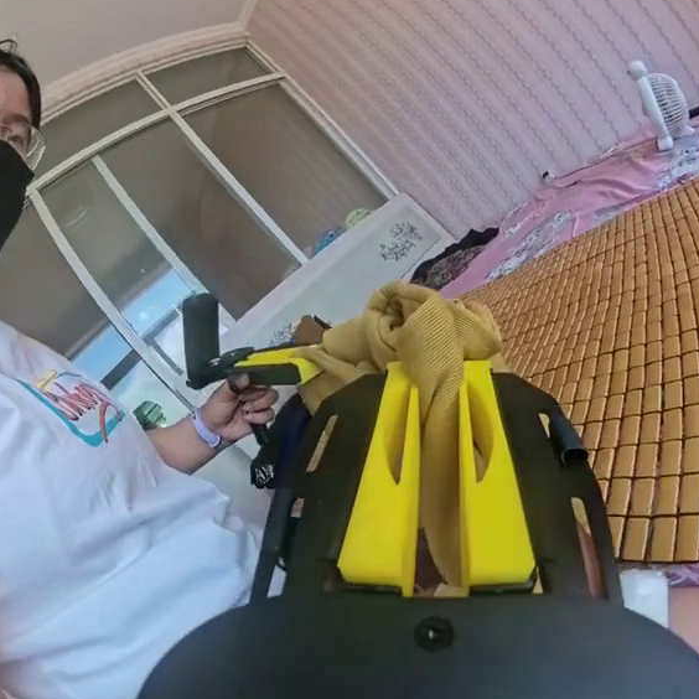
Query: What's the camera's distance to the spot at x=341, y=52?
[A] 1.68 m
[B] 0.94 m
Result: [A]
Query: What is the distance between the camera and the spot at x=548, y=200?
[A] 0.87 m
[B] 1.27 m
[C] 0.59 m
Result: [B]
Query: how far apart the spot at x=538, y=68 and the spot at x=424, y=192
[A] 1.96 m
[B] 1.04 m
Result: [B]
Query: The spot at x=538, y=68 and the spot at x=415, y=148: which of them is farther from the lens?
[A] the spot at x=538, y=68
[B] the spot at x=415, y=148
Result: [B]
Query: Quick one: the spot at x=465, y=159 or the spot at x=521, y=104, which is farther out from the camera?
[A] the spot at x=465, y=159
[B] the spot at x=521, y=104
Result: [A]
Query: Camera-to-spot at x=424, y=192 range?
[A] 6.78 m
[B] 2.09 m
[C] 1.16 m
[D] 3.77 m
Result: [B]
Query: Give me the direct distance from the spot at x=341, y=52 to the spot at x=415, y=148.
[A] 0.09 m
[B] 0.77 m
[C] 0.37 m
[D] 0.18 m
Result: [B]
